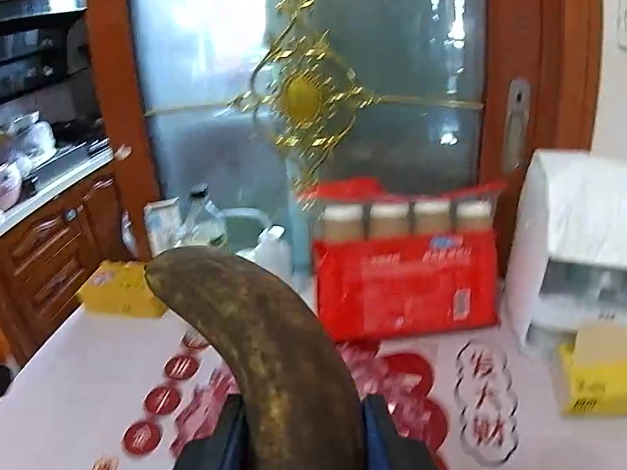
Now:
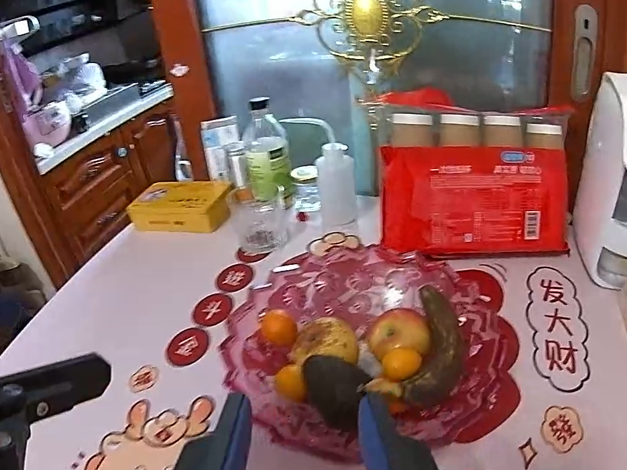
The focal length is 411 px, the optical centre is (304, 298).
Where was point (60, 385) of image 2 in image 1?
moved
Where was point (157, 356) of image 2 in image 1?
[115, 446]
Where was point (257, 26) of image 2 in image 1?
[196, 110]
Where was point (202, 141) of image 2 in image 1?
[146, 224]
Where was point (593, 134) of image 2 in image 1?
[521, 212]
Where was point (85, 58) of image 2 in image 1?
[35, 117]
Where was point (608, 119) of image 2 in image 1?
[536, 200]
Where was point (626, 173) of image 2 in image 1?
[550, 258]
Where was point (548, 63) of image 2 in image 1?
[479, 139]
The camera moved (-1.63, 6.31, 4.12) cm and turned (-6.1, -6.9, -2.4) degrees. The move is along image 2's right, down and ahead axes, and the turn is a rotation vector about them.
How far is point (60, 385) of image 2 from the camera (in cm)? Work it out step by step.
Same point in image 1: it moved, so can't triangulate
Estimated depth ≈ 12.7 cm
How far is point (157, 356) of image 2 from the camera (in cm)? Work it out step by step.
Same point in image 1: (115, 446)
Lens distortion: too large to triangulate
Estimated depth ≈ 48.2 cm
